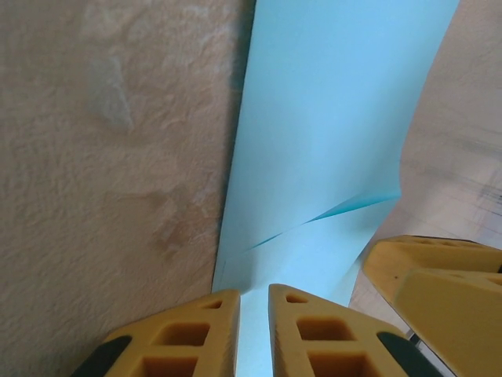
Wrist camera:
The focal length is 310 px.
Relative to the gripper's current aim, how far over and up or down is the sheet seen at (330, 117)?
2.3 centimeters to the right, 5.1 centimeters up.
How far in front of the tool tip does the sheet seen at (330, 117) sit along the approach axis, ignoring sideways offset?
~2.0 centimeters.
